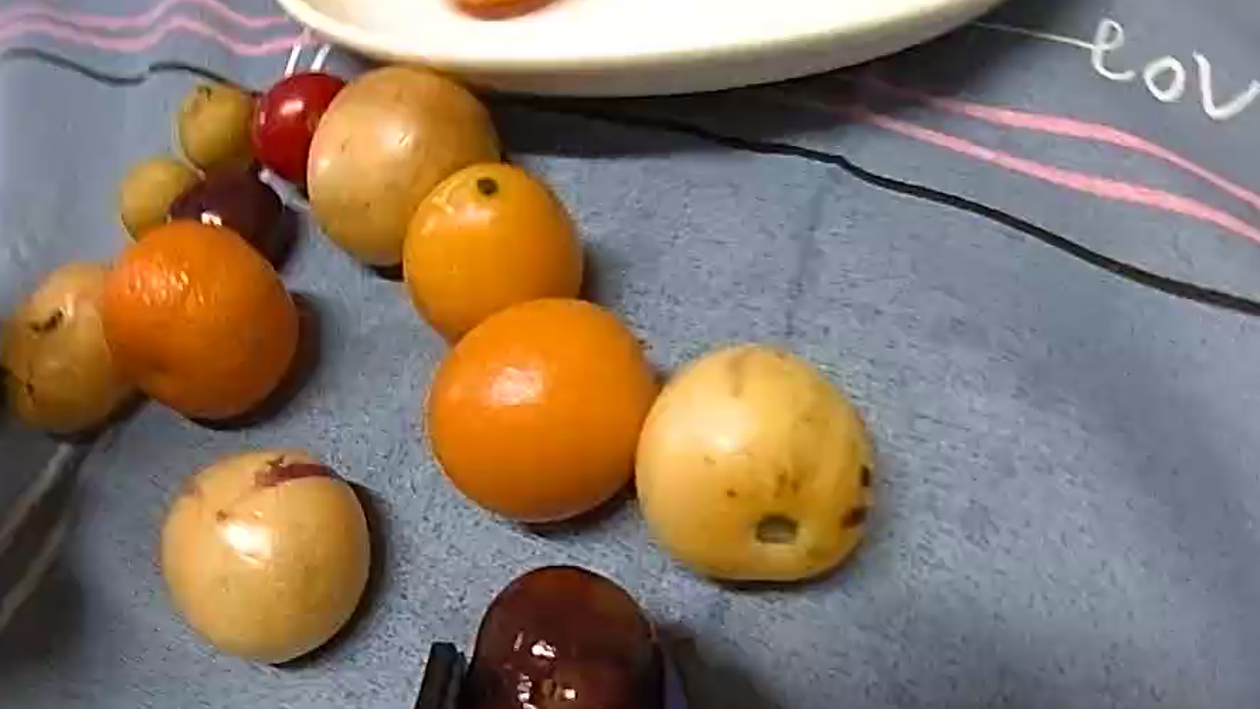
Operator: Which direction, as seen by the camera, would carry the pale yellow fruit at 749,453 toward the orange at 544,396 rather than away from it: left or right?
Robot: Left
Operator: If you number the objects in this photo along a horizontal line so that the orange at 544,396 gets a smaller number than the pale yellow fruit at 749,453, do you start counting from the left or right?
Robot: Left
